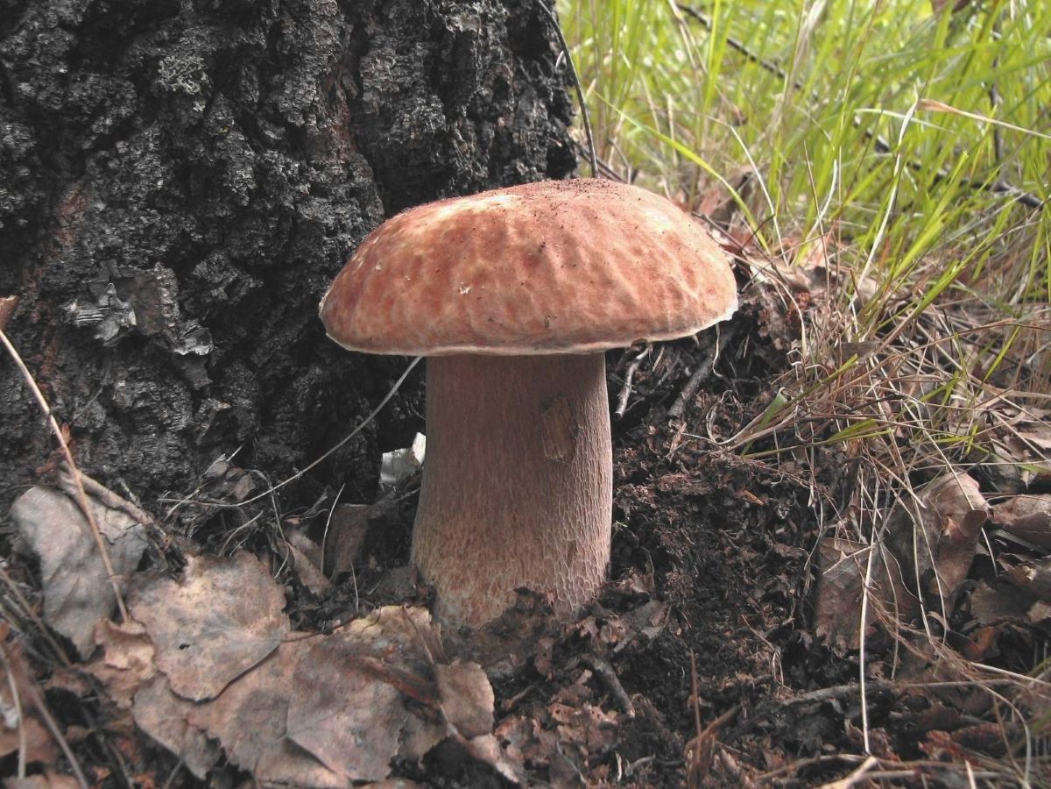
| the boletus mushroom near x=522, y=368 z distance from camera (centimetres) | 27 |
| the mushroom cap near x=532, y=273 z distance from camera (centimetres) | 23 |
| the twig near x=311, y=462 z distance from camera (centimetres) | 33 |
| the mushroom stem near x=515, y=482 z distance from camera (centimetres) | 28 |
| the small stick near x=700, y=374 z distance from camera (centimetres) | 35 |
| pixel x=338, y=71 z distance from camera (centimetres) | 30 |
